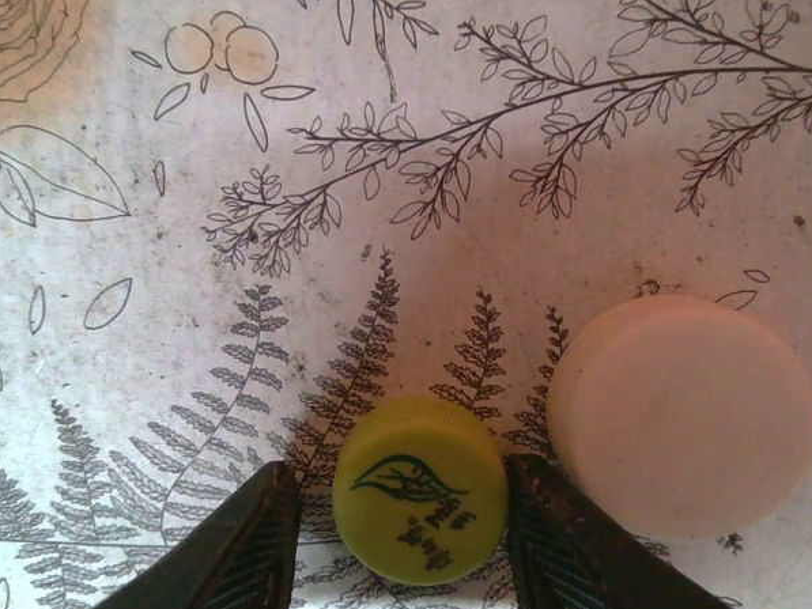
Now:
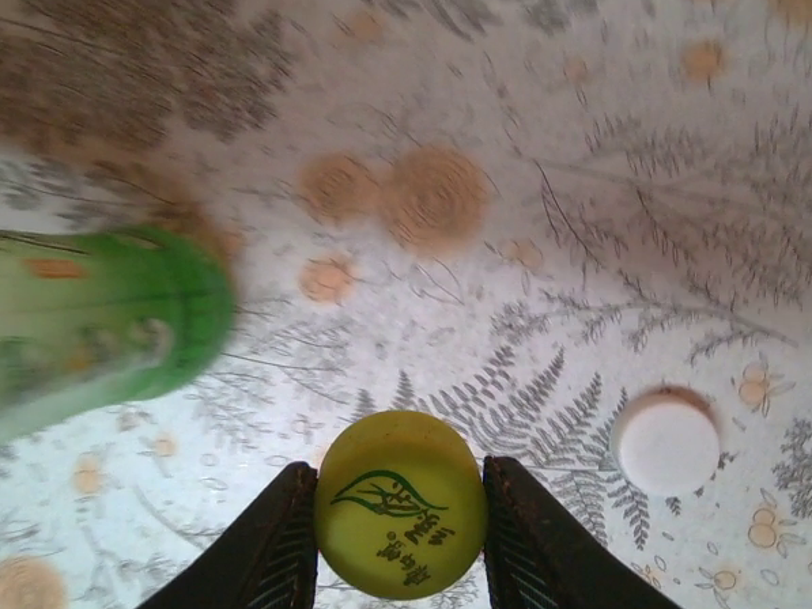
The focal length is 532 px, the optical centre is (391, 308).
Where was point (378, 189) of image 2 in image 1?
out of view
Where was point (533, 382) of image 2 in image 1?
[344, 351]
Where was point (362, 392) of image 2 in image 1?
out of view
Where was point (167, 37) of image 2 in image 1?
out of view
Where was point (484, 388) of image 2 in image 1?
[241, 393]
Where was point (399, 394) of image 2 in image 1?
[66, 455]
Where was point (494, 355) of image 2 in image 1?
[238, 313]
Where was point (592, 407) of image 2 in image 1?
[491, 370]
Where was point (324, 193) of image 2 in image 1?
out of view
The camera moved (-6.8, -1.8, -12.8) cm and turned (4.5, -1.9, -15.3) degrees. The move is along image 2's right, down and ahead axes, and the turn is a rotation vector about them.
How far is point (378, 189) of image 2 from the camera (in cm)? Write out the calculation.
Same point in image 1: out of view, so can't triangulate
Depth ≈ 22.3 cm
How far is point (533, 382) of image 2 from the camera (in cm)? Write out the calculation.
Same point in image 1: (344, 351)
Lens distortion: small
With the camera's turn undone = (344, 351) rotated by (-4.5, 1.9, 15.3) degrees = (346, 381)
Disparity in x = 346 - 533 = -187 px
Pixels from centre = 346 - 391 = -45 px
Depth = (focal length * move right - pixels from centre * move ahead) / disparity = (532 * (-6.8) - (-45) * (-12.8)) / (-187) = (-3617.6 - 576) / (-187) = -4193.6 / (-187) = 22.4 cm
